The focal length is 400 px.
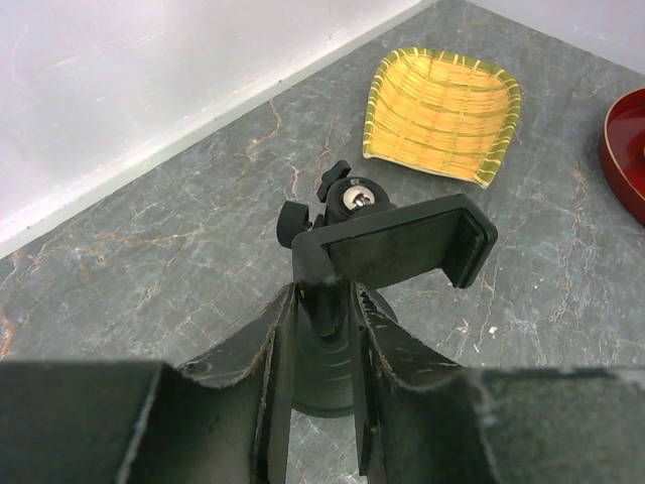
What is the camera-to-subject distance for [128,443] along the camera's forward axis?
0.107 ft

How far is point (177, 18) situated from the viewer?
376 millimetres

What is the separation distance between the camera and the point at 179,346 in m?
0.304

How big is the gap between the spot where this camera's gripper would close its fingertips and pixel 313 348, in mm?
153

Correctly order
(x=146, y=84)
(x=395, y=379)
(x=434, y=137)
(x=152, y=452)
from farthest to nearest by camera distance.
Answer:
(x=434, y=137) → (x=146, y=84) → (x=395, y=379) → (x=152, y=452)

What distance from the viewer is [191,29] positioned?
39.3 centimetres

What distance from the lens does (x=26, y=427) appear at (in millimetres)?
32

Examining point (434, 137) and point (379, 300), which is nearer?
point (379, 300)

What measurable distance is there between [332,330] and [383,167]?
12.05 inches

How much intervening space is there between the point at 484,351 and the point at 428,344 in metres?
0.045

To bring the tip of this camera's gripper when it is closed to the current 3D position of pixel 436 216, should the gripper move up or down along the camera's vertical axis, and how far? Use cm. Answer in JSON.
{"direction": "up", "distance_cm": 2.8}

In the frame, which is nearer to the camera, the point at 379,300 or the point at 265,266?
the point at 379,300

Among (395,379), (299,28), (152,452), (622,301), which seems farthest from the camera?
(299,28)

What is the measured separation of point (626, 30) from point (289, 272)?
618 millimetres

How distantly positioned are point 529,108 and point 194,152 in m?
0.413

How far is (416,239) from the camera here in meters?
0.146

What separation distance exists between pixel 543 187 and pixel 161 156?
16.13 inches

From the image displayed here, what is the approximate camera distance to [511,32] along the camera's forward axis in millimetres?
604

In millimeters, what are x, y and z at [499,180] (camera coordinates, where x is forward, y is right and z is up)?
(422, 183, 67)

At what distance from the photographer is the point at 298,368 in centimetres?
28.4

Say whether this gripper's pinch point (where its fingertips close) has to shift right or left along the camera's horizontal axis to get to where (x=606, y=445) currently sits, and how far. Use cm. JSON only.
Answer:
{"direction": "right", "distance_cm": 2.3}

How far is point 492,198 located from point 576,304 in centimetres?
12.8

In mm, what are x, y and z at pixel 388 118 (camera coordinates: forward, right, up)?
(437, 66, 138)

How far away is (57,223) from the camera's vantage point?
365 millimetres

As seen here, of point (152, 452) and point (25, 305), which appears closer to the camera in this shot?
point (152, 452)

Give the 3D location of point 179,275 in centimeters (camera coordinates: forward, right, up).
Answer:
(33.8, -12.8, -2.8)

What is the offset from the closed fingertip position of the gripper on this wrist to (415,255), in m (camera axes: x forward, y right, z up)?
(0.003, 0.035, 0.014)
